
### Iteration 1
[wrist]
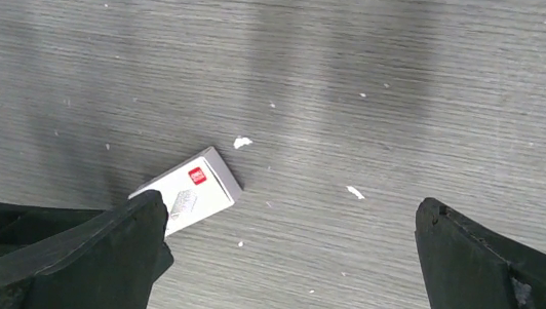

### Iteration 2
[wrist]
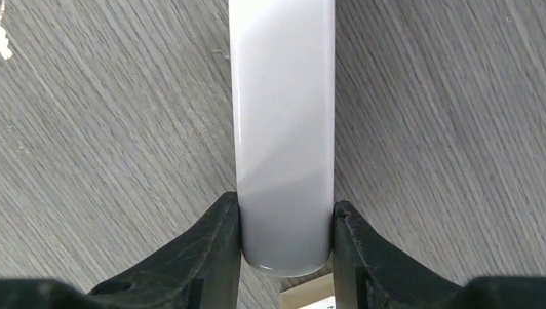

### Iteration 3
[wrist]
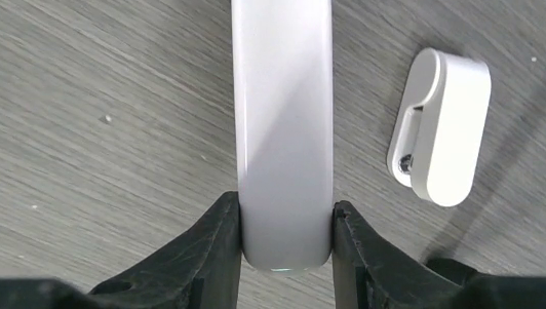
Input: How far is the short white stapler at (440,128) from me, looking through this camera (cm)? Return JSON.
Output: {"value_cm": 18}
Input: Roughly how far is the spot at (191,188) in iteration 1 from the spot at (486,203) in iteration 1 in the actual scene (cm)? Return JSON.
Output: {"value_cm": 15}
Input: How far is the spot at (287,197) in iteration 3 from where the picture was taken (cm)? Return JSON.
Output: {"value_cm": 13}
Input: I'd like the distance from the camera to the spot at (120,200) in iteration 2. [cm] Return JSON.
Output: {"value_cm": 17}
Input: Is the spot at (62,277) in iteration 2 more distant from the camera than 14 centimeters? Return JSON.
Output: {"value": true}
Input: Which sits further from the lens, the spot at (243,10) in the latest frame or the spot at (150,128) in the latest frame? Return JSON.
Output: {"value": "spot at (150,128) in the latest frame"}
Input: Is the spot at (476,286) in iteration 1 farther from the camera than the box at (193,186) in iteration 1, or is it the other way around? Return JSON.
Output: {"value": "box at (193,186) in iteration 1"}
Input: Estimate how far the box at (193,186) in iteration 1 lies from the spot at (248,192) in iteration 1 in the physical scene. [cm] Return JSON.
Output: {"value_cm": 3}
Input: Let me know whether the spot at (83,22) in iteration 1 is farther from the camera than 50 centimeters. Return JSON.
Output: {"value": false}
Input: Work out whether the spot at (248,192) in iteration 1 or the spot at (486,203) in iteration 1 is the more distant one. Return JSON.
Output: {"value": "spot at (248,192) in iteration 1"}
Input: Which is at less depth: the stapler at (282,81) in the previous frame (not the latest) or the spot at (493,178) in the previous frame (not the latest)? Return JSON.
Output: {"value": "stapler at (282,81) in the previous frame (not the latest)"}
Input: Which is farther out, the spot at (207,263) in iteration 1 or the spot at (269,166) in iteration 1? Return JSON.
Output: {"value": "spot at (207,263) in iteration 1"}
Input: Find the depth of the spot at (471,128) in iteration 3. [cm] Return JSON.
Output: {"value_cm": 18}
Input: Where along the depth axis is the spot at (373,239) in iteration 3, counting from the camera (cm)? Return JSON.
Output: {"value_cm": 10}
